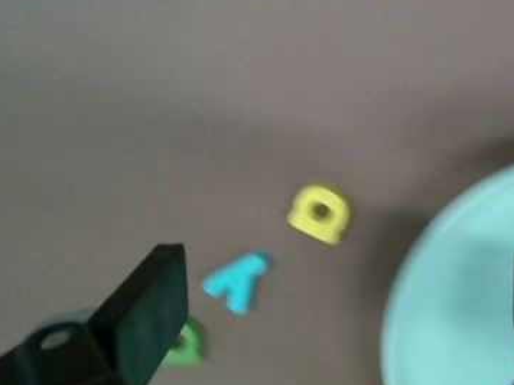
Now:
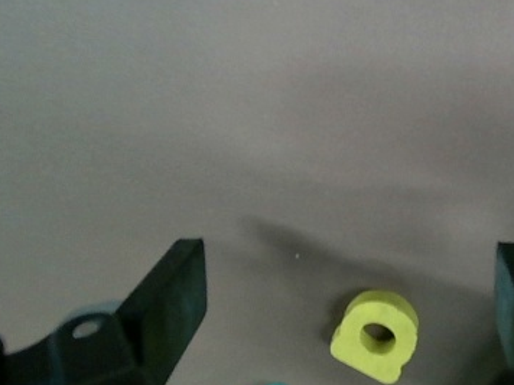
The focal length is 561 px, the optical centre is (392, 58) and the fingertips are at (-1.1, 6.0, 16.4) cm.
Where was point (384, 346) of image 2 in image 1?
[325, 218]
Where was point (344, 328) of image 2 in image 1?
[296, 204]
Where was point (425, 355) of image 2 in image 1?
[356, 226]
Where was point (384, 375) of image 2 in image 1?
[328, 238]
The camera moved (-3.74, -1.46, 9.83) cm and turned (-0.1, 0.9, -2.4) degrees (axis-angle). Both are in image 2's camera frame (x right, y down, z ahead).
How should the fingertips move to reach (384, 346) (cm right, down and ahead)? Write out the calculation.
In image 1: (325, 218)
Lens distortion: small
Corrected for the turn = (325, 218) rotated by (0.1, -0.9, 2.4) degrees = (309, 214)
Parallax in y = 214 - 346 = -132 px
Pixels from centre = 214 - 58 = 156 px
Depth = (focal length * move down - pixels from centre * move ahead) / parallax = (561 * (-1.46) - 156 * 9.83) / (-132) = (-819.06 - 1533.48) / (-132) = -2352.54 / (-132) = 17.8 cm
Right of the camera = (x - centre x) * depth / focal length = (384 - 392) * 17.8 / 561 = -0.3 cm
Down from the camera = (y - centre y) * depth / focal length = (346 - 58) * 17.8 / 561 = 9.1 cm
From the fingertips = (right, down, depth) - fingertips = (-0.3, 9.1, 17.8) - (-1.1, 6.0, 16.4) = (0.8, 3.1, 1.4) cm
Is that point where the fingertips would close? no
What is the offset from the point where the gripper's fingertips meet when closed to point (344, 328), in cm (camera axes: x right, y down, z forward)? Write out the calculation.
In image 1: (296, 204)
Lens distortion: small
Corrected for the turn = (296, 204) rotated by (0.1, -0.9, 2.4) degrees = (281, 199)
Parallax in y = 199 - 328 = -129 px
Pixels from centre = 199 - 58 = 141 px
Depth = (focal length * move down - pixels from centre * move ahead) / parallax = (561 * (-1.46) - 141 * 9.83) / (-129) = (-819.06 - 1386.03) / (-129) = -2205.09 / (-129) = 17.1 cm
Right of the camera = (x - centre x) * depth / focal length = (344 - 392) * 17.1 / 561 = -1.5 cm
Down from the camera = (y - centre y) * depth / focal length = (328 - 58) * 17.1 / 561 = 8.2 cm
From the fingertips = (right, down, depth) - fingertips = (-1.5, 8.2, 17.1) - (-1.1, 6.0, 16.4) = (-0.4, 2.2, 0.7) cm
Is that point where the fingertips would close? no
